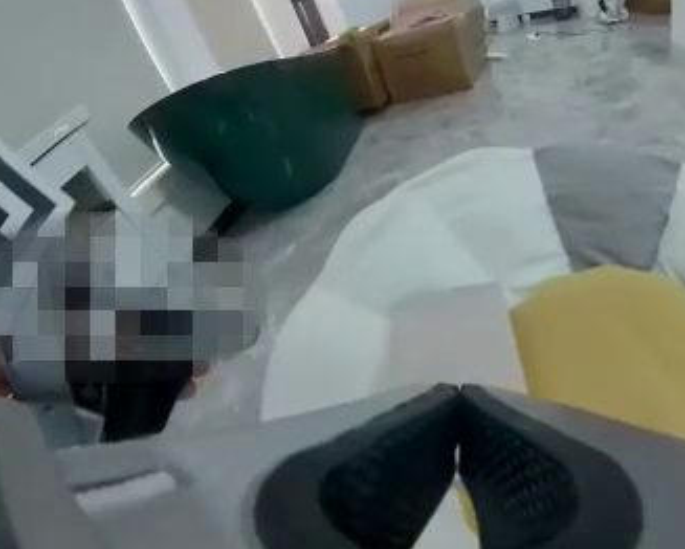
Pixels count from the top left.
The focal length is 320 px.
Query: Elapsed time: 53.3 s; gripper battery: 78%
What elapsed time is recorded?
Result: 53.3 s
Query: How far are the dark green tub chair located at (262,137) and the spot located at (608,212) from each other?
Result: 124.6 centimetres.
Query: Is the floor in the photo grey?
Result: Yes, it is.
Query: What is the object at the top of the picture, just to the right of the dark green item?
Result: It is a brown cardboard box.
Query: From the camera, how far is the dark green tub chair located at (262,137)?
Result: 126.0 centimetres.
Query: Guess how far the spot located at (608,212) is from the lens.
Result: 37.2 centimetres.
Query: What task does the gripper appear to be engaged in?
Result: Handling or arranging a patchwork fabric item
